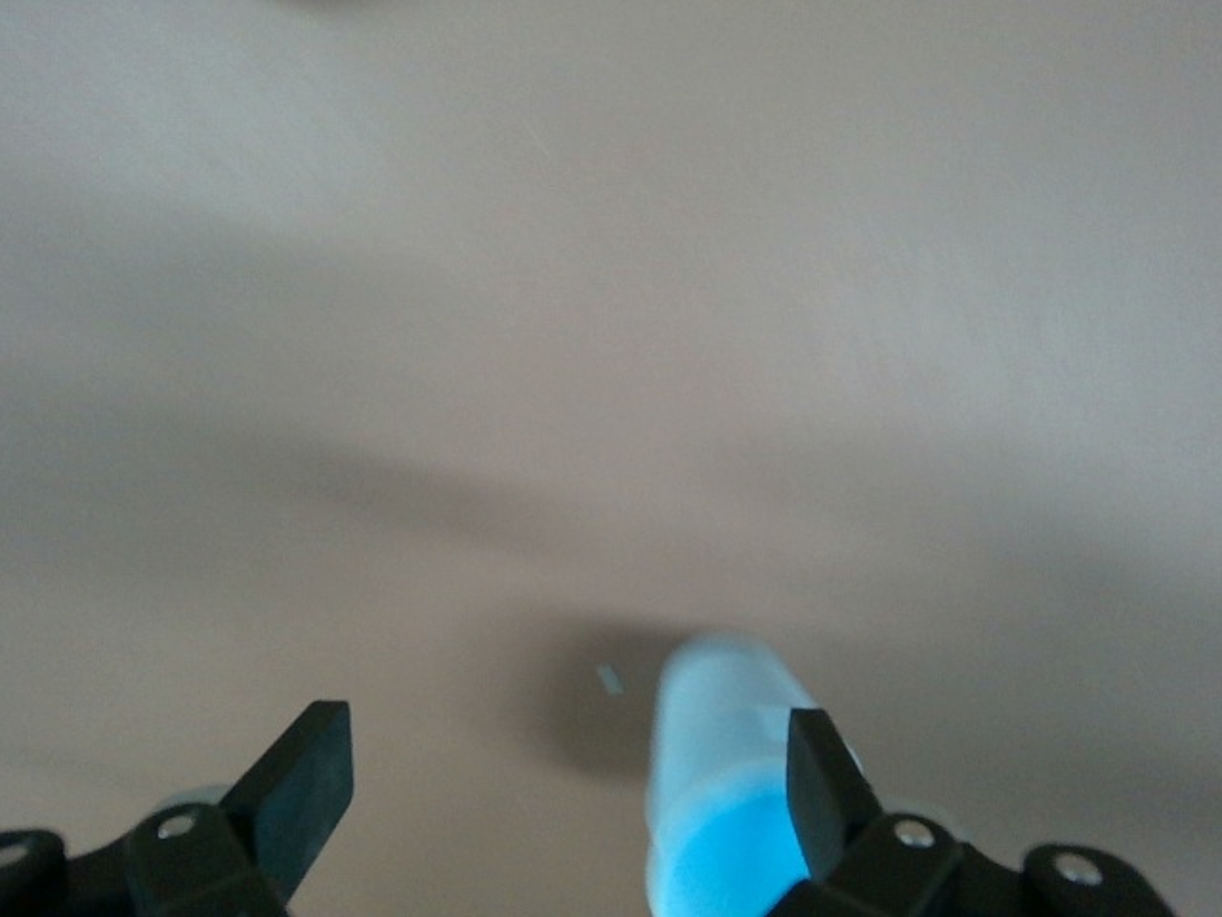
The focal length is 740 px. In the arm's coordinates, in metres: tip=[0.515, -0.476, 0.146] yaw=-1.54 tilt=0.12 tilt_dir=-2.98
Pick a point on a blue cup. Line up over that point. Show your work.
Blue cup: pixel (722, 854)
Spot straight below the gripper: (586, 541)
Offset right in the image ~ 0.038 m
Offset up in the image ~ -0.043 m
Image right, in the arm's axes = (cos(yaw), sin(yaw)) = (cos(-1.54), sin(-1.54)) = (0.031, -1.000)
Image up, in the arm's axes = (-sin(yaw), cos(yaw)) = (1.000, 0.031)
Move = offset right * image right + offset up * image up = 0.038 * (0.031, -1.000) + (-0.043) * (1.000, 0.031) = (-0.042, -0.039) m
New position = tip + move = (0.515, -0.476) + (-0.042, -0.039) = (0.473, -0.515) m
Length of the move = sqrt((-0.042)**2 + (-0.039)**2) = 0.057 m
Lined up before moving (within 0.02 m)? 0.057 >= 0.02, so no
